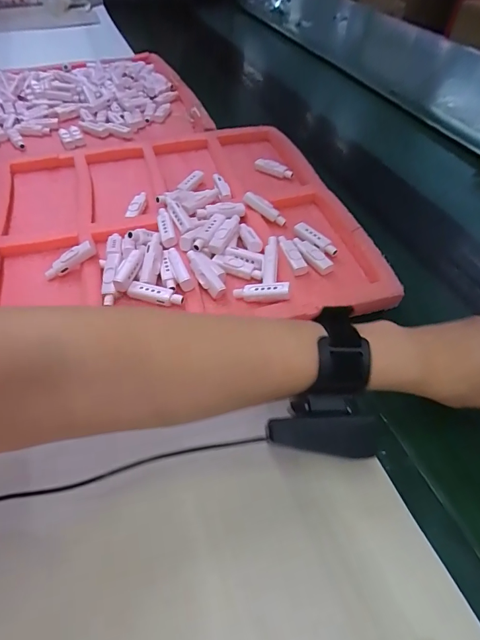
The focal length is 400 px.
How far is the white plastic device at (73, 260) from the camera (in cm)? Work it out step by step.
Opposite edges: (45, 278), (94, 243)
Real span ≈ 6.2 cm
Span in pixels = √((94 - 45)² + (278 - 243)²) = 60 px
Depth = focal length · real span / span in pixels = 400 · 6.2 / 60 = 41.3 cm
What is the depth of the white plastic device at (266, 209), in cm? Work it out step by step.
Opposite edges: (245, 194), (285, 223)
Real span ≈ 5.9 cm
Span in pixels = √((285 - 245)² + (223 - 194)²) = 49 px
Depth = focal length · real span / span in pixels = 400 · 5.9 / 49 = 48.2 cm
